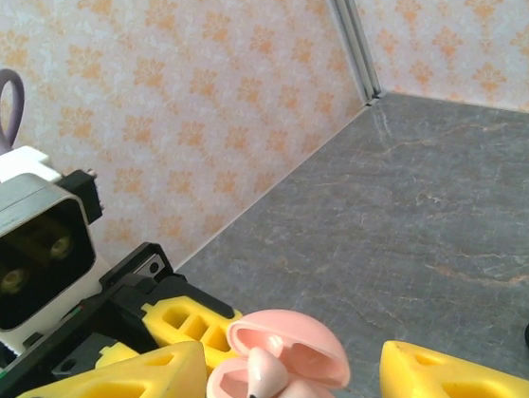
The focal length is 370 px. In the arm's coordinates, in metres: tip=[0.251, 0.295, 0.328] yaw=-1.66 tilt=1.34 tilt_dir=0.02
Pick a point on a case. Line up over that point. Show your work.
Case: at (227, 397)
Going straight down, the gripper lands: below the picture
Gap right in the picture ~ -0.039 m
Gap up in the picture ~ 0.008 m
Picture right, in the arm's axes = (cos(yaw), sin(yaw)) = (cos(-1.66), sin(-1.66)) = (-0.089, -0.996)
Picture up, in the arm's axes = (-sin(yaw), cos(yaw)) = (0.996, -0.089)
Move = gap right * picture right + gap up * picture up = -0.039 * (-0.089, -0.996) + 0.008 * (0.996, -0.089) = (0.011, 0.038) m
Goal = tip + move = (0.251, 0.295) + (0.011, 0.038) = (0.262, 0.333) m
Distance to move = sqrt(0.011**2 + 0.038**2) = 0.040 m
Lined up already (within 0.02 m)? 0.040 >= 0.02, so no
